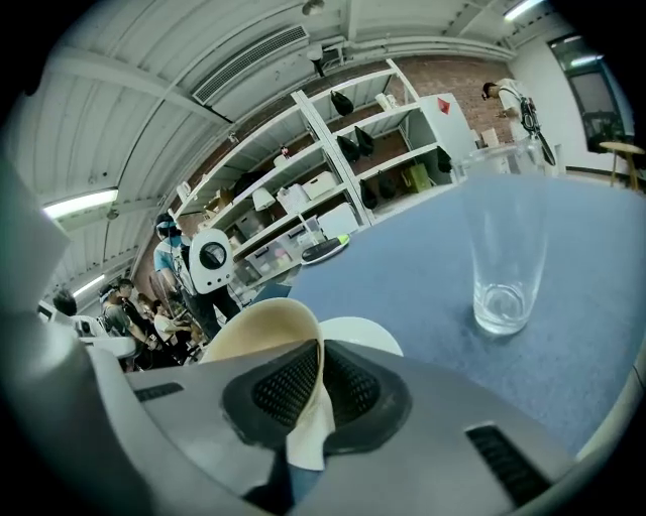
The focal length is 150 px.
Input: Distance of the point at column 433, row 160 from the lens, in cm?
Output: It's 117.4 cm away.
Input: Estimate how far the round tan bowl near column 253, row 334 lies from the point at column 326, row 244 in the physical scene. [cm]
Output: 35.9 cm or so.
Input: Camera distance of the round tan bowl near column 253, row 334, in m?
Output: 0.124 m from the camera.
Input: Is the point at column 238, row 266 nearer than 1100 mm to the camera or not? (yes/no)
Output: no
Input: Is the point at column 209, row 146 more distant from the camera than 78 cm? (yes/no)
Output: yes
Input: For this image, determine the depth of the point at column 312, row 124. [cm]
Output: Somewhere near 101.3 cm.
